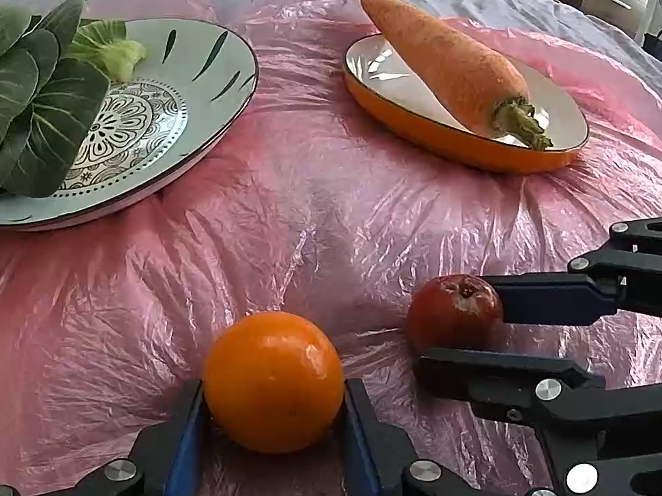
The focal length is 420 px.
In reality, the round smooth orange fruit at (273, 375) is 0.037 metres wide.
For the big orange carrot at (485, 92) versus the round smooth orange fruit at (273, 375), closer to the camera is the round smooth orange fruit.
